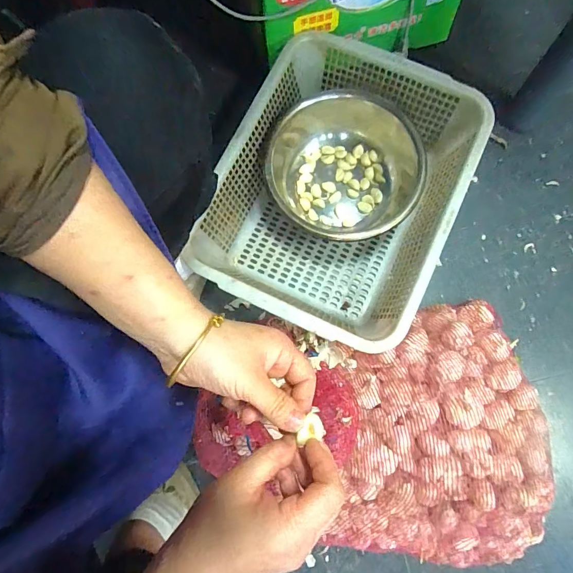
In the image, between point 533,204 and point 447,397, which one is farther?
point 533,204

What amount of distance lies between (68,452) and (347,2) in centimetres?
77.7

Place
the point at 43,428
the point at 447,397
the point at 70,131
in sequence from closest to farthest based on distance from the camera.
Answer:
the point at 70,131 → the point at 43,428 → the point at 447,397

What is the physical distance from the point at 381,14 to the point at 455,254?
45.1 centimetres

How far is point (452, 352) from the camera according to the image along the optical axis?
57.7 centimetres

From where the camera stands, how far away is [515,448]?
561 mm

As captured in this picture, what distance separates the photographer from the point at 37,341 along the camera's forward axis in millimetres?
363

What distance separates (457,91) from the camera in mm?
638

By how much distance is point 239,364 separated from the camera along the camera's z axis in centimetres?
27.7

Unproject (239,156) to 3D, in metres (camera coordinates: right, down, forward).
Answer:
(-0.078, -0.218, 0.643)

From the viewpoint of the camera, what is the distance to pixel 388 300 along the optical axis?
64.2 cm

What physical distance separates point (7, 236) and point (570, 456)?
2.730 feet

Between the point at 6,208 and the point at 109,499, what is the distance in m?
0.257

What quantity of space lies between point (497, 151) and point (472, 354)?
1.421 ft

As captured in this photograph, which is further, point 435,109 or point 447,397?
point 435,109

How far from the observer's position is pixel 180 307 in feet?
0.920

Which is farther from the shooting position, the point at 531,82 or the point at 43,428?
the point at 531,82

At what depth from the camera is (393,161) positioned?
30.14 inches

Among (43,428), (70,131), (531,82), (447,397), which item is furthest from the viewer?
(531,82)

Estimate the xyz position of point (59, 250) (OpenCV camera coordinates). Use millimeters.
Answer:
(-154, -24, 263)

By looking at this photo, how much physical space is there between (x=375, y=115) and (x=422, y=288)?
343 millimetres

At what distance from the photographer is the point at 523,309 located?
0.684 m

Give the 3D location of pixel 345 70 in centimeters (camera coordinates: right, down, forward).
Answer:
(10.9, -39.4, 69.8)
